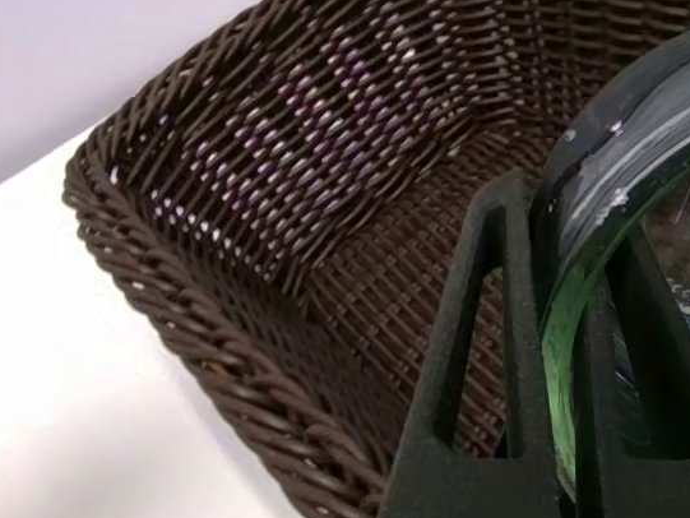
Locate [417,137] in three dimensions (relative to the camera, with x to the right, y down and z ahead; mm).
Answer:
(33, -54, 367)

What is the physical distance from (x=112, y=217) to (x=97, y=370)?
0.127 m

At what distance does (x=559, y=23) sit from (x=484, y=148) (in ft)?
0.249

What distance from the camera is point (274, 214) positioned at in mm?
341

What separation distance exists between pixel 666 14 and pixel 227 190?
0.572 ft

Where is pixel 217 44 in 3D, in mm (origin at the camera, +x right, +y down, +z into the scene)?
(-47, -81, 319)

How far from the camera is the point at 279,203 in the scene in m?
0.343

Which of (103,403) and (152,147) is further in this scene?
(103,403)

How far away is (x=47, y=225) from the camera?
1.570 feet

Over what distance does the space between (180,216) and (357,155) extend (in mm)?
83

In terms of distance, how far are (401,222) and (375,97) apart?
5.4cm

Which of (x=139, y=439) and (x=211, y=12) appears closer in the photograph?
(x=139, y=439)

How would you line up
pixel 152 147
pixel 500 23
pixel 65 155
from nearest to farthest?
pixel 152 147
pixel 500 23
pixel 65 155

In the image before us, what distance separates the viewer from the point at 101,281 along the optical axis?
0.423m

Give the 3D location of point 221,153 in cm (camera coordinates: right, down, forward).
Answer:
(-4.6, -4.0, 32.5)

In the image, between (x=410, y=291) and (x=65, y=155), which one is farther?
(x=65, y=155)

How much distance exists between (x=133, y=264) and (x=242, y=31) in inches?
4.50

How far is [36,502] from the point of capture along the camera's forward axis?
0.336m

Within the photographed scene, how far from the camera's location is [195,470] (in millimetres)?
318

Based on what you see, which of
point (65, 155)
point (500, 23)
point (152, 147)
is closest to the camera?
point (152, 147)

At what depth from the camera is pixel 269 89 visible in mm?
329

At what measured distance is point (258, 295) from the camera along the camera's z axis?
0.320 m

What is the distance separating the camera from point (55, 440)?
357 mm
